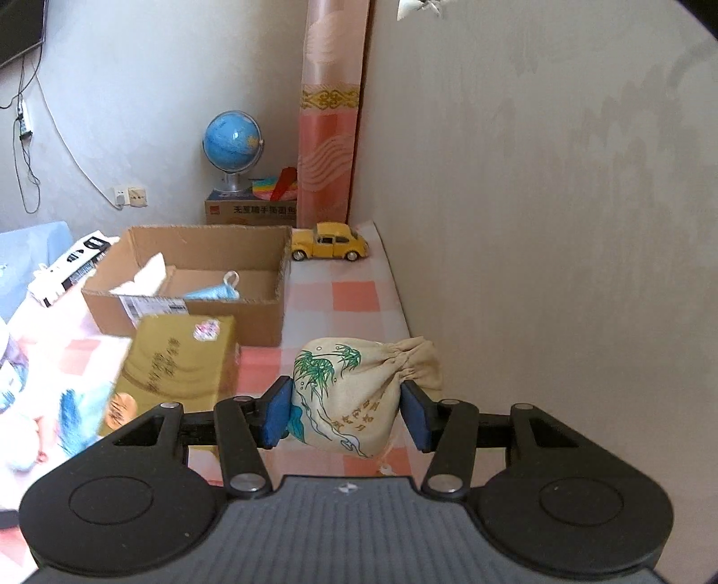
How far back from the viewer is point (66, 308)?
0.343 metres

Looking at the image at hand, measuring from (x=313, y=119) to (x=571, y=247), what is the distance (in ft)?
2.464

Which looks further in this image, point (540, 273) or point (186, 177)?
point (186, 177)

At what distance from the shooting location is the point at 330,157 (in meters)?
0.800

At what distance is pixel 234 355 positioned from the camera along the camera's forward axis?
280mm

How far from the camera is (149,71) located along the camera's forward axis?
84.0 cm

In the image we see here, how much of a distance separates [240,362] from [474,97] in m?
0.317

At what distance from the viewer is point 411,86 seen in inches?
14.16

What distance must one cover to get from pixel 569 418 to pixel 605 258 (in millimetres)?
76

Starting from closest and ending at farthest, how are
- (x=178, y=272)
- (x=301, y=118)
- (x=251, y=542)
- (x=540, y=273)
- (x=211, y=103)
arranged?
1. (x=251, y=542)
2. (x=540, y=273)
3. (x=178, y=272)
4. (x=301, y=118)
5. (x=211, y=103)

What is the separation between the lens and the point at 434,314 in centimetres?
30.8

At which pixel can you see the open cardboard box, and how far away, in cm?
(192,307), 28.7 cm

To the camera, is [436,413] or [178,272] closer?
[436,413]

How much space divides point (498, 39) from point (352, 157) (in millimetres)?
696

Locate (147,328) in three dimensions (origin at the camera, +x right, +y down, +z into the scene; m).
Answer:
(-0.177, 0.018, 0.258)

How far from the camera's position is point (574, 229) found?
0.426 ft

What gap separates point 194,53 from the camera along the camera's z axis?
2.750 feet

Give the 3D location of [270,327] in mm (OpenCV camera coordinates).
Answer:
(-74, 18, 313)
